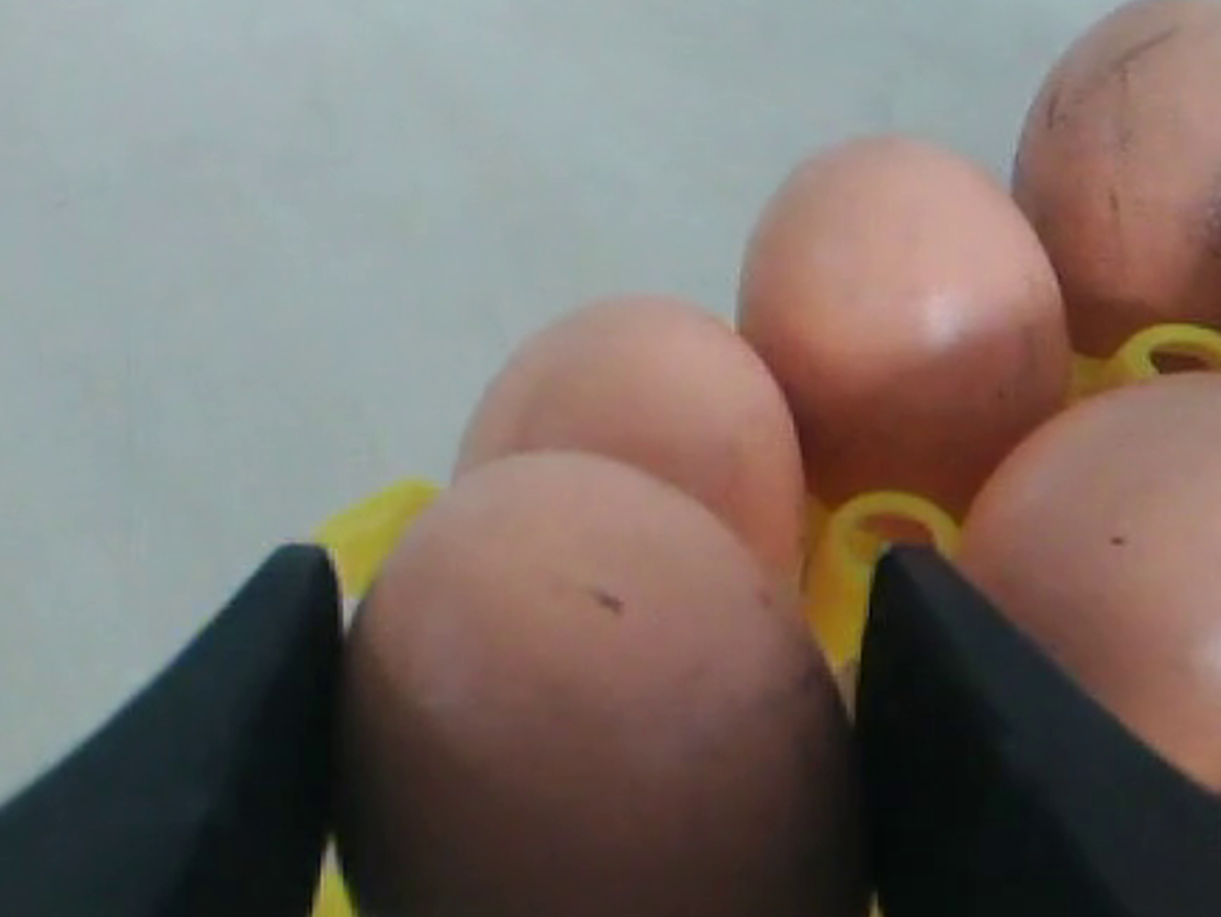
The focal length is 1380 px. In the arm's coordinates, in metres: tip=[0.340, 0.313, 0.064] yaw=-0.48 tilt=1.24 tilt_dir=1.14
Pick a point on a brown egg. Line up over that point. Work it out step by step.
Brown egg: pixel (597, 777)
Where the gripper would land: (608, 643)
Error right in the picture ≈ 0.001 m
Error up in the picture ≈ -0.022 m
Picture right, in the arm's axes = (cos(yaw), sin(yaw)) = (cos(-0.48), sin(-0.48)) = (0.887, -0.462)
Picture up, in the arm's axes = (-sin(yaw), cos(yaw)) = (0.462, 0.887)
Move = error right × picture right + error up × picture up = 0.001 × (0.887, -0.462) + (-0.022) × (0.462, 0.887) = (-0.009, -0.020) m
Target = tip + move = (0.340, 0.313) + (-0.009, -0.020) = (0.331, 0.293) m
Length of the move = √((-0.009)² + (-0.020)²) = 0.022 m
Lined up before moving (within 0.02 m)? 0.022 ≥ 0.02, so no
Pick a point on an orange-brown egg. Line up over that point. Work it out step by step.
Orange-brown egg: pixel (1171, 167)
Where the gripper would land: (608, 643)
Error right in the picture ≈ 0.076 m
Error up in the picture ≈ 0.084 m
Picture right, in the arm's axes = (cos(yaw), sin(yaw)) = (cos(-0.48), sin(-0.48)) = (0.887, -0.462)
Picture up, in the arm's axes = (-sin(yaw), cos(yaw)) = (0.462, 0.887)
Move = error right × picture right + error up × picture up = 0.076 × (0.887, -0.462) + 0.084 × (0.462, 0.887) = (0.106, 0.039) m
Target = tip + move = (0.340, 0.313) + (0.106, 0.039) = (0.446, 0.352) m
Length of the move = √(0.106² + 0.039²) = 0.113 m
Lined up before moving (within 0.02 m)? 0.113 ≥ 0.02, so no
